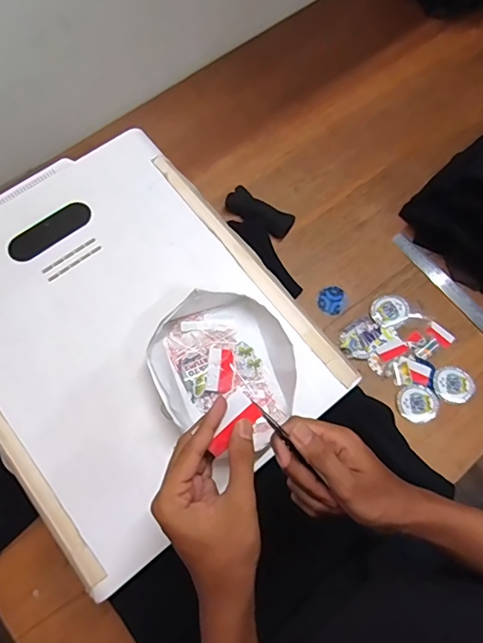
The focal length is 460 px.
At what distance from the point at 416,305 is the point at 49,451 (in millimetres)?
614

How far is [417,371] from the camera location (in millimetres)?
764

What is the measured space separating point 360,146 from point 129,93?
0.52 meters

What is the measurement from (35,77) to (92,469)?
918 mm

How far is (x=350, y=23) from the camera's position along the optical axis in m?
1.02

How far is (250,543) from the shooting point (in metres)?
0.35

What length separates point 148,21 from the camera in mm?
915

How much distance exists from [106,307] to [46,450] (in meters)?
0.19

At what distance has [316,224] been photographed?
0.84 m

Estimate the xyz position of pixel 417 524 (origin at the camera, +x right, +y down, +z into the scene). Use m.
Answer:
(0.146, 0.168, 0.383)

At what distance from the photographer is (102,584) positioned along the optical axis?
510mm

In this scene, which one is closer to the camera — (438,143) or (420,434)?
(420,434)

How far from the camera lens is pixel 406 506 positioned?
387 millimetres

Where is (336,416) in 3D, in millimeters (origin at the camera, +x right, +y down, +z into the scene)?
(137, 135, 663)

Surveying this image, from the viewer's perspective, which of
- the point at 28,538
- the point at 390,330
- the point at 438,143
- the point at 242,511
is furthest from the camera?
the point at 438,143

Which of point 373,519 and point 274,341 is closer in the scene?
point 373,519

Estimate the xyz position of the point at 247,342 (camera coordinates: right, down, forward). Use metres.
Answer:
(0.008, 0.027, 0.594)

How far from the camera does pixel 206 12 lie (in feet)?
3.01

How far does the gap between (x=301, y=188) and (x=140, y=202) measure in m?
0.35

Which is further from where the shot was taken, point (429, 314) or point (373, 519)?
point (429, 314)

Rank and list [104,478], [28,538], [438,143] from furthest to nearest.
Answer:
[438,143], [28,538], [104,478]

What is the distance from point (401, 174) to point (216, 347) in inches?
21.94

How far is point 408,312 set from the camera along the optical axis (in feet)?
2.56
